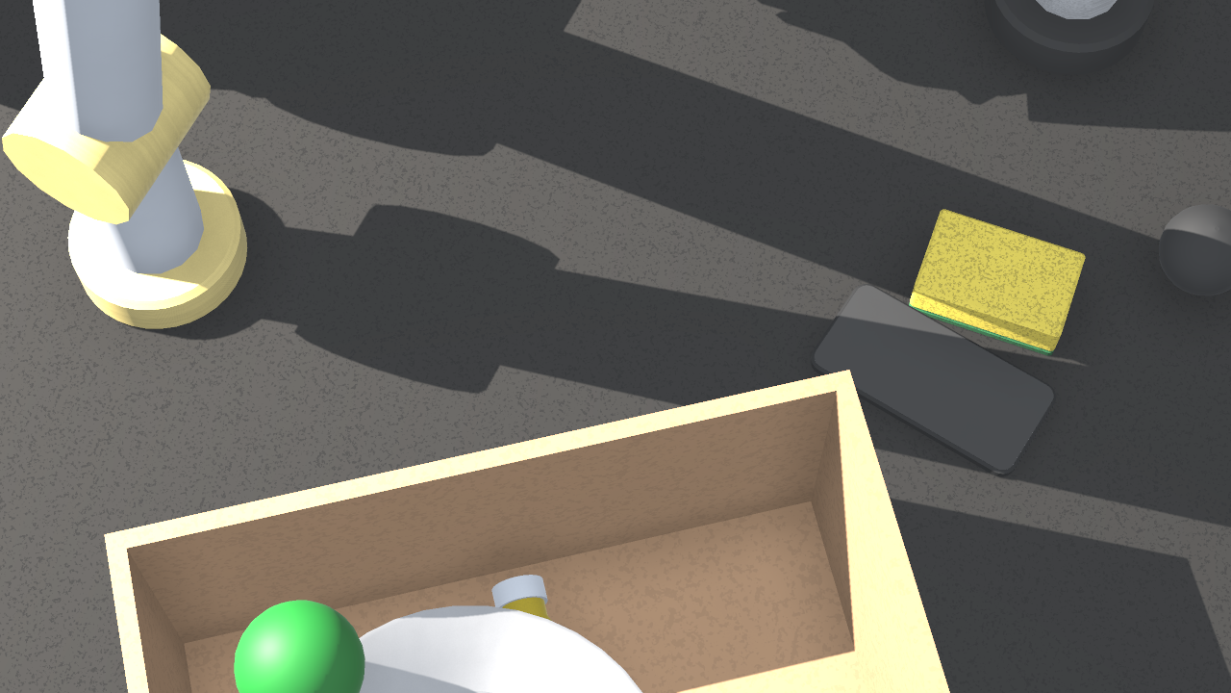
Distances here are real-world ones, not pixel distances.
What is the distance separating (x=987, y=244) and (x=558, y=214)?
271mm

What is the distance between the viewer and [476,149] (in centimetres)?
142.6

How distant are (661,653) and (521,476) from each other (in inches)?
6.76

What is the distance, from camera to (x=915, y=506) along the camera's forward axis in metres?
1.32

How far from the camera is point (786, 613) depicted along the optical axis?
1293mm

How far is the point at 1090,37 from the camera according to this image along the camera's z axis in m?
1.42

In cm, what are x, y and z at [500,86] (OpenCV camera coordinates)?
(-7.5, -17.1, 144.6)

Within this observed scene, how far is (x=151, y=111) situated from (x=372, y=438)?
0.26 metres

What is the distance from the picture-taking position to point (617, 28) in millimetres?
1465

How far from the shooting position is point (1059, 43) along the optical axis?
142.1 centimetres

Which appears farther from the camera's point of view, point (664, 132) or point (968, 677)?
point (664, 132)

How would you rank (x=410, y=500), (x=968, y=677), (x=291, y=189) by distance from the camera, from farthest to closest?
(x=291, y=189)
(x=968, y=677)
(x=410, y=500)

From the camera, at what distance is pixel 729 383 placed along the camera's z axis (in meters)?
1.36

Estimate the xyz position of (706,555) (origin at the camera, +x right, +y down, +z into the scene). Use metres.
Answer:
(0.054, 0.124, 1.308)

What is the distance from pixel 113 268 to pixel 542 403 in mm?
276

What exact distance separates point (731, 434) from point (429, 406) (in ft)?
0.78

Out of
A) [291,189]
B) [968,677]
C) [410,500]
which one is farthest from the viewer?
[291,189]

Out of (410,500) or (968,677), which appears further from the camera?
(968,677)

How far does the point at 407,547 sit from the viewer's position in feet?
4.03

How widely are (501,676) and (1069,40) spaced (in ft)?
1.84

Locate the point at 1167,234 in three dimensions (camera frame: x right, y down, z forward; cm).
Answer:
(34.0, -6.9, 135.8)

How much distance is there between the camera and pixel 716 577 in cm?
130.3
